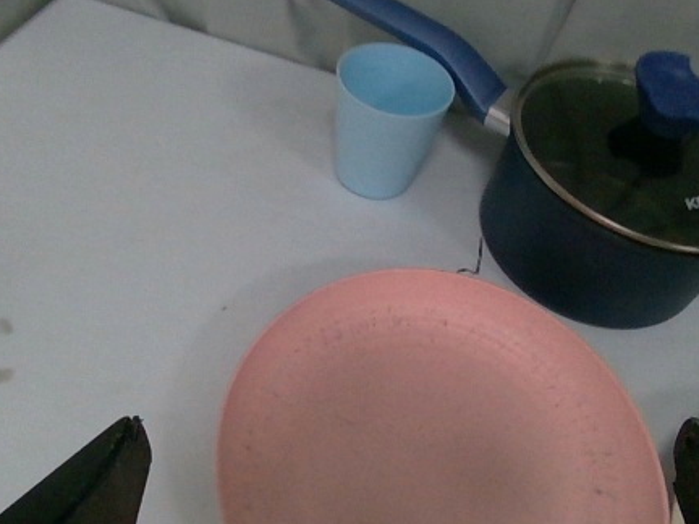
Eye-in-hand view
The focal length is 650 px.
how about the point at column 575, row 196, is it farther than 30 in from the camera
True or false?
false
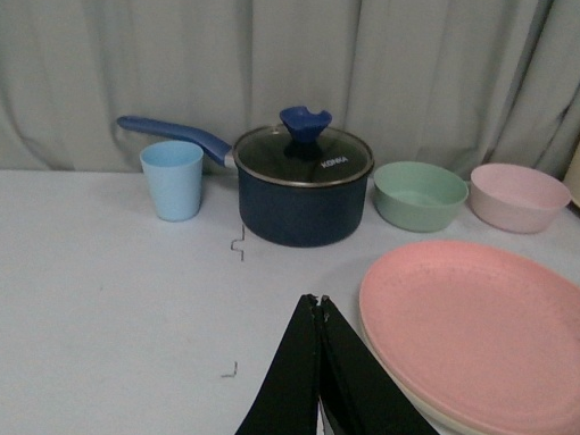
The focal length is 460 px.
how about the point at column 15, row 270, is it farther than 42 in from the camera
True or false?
false
